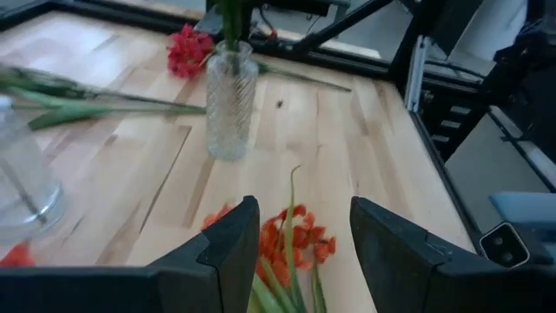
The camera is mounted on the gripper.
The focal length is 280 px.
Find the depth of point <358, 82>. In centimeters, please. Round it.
59

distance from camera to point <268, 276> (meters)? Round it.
0.23

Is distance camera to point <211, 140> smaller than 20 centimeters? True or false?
False.

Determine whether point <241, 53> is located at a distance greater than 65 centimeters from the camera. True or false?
False.

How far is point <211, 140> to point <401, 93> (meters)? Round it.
0.44

